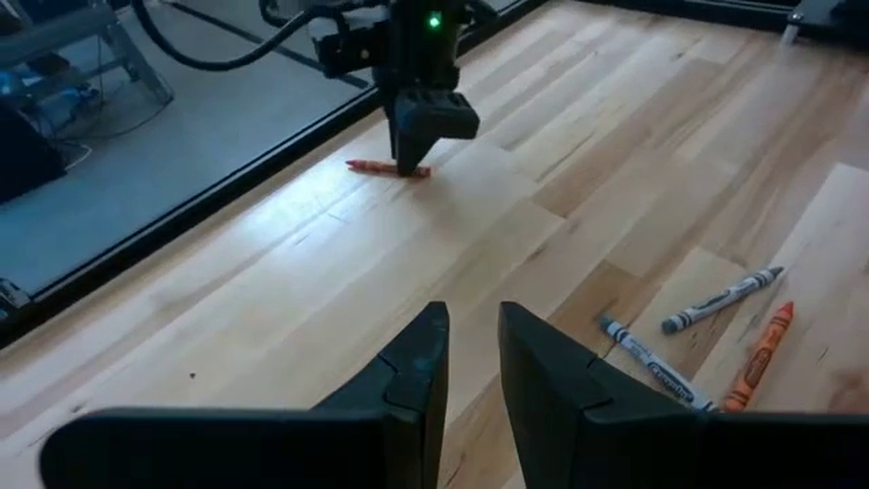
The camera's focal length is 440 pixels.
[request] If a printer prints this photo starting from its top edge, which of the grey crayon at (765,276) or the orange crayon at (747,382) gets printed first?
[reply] The grey crayon
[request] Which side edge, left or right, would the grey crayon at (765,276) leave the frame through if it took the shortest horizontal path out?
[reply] Right
